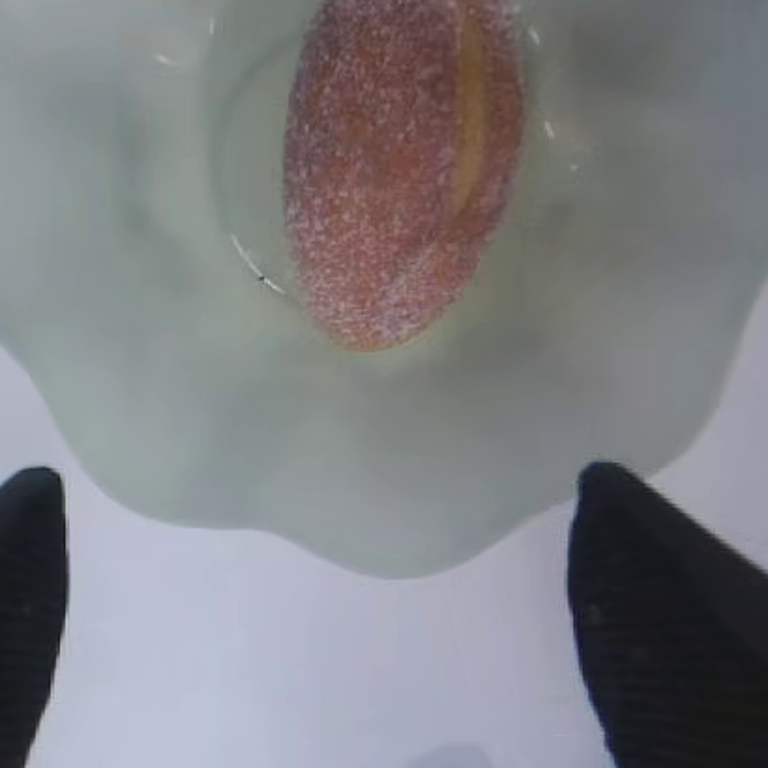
Prompt: Should the arm shift up or down, in the image from its camera, to be aimed at the sugared bread?
Response: up

Prompt: Does the pale green wavy plate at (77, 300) appear on the right-hand side relative to the gripper? (yes/no)
Response: No

Prompt: Could you estimate how far the pale green wavy plate is from the camera? I need it in cm. Digits only.
Response: 24.8

Prompt: Left or right: which way must the jaws travel to line up with the sugared bread?
Response: right

Prompt: Along the gripper's pointing direction, would the sugared bread lie beyond a 30 centimetres advance? (yes/no)
Response: No

